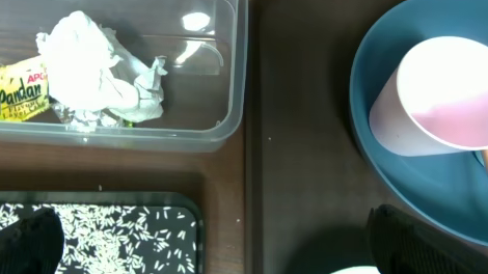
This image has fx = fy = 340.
(1) From the wrist camera, does the black tray at pixel 315,187 show up left or right of the gripper?
Solution: right
(2) how far till the fingertips are even with the white-pink cup at pixel 449,109
Solution: around 16.2 cm
(3) Compute the distance along the gripper's forward axis from the finger tips to the black tray at pixel 315,187.
Solution: around 15.2 cm
(4) Tell me if the yellow-green wrapper at pixel 9,87 is further right than the fingers.
Solution: no
(5) How far to the side of the end effector does the white-pink cup at pixel 449,109 lie?
Solution: right: 18.5 cm
